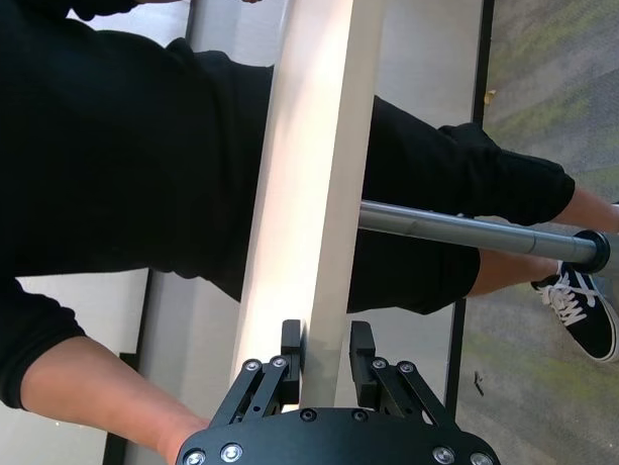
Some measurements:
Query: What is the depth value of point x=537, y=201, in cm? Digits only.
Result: 69.4
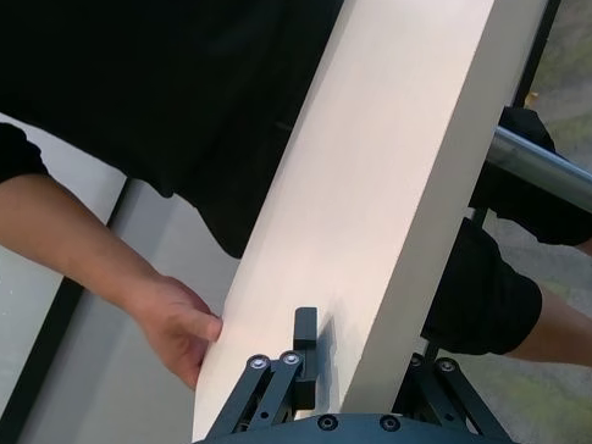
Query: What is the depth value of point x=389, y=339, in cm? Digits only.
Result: 14.6
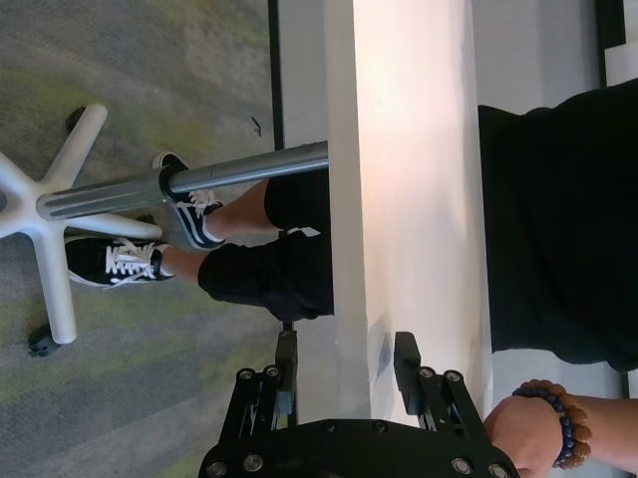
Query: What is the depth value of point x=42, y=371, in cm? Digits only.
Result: 75.2
